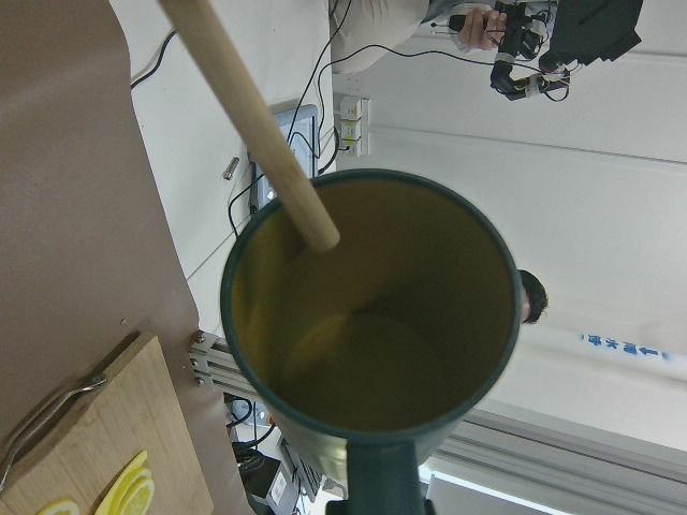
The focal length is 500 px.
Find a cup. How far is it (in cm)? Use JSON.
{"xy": [365, 354], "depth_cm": 18.1}
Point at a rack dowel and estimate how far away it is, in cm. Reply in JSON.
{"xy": [252, 118], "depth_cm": 11.7}
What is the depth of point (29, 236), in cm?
34.8
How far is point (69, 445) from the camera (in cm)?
40.0
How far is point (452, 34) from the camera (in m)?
1.10
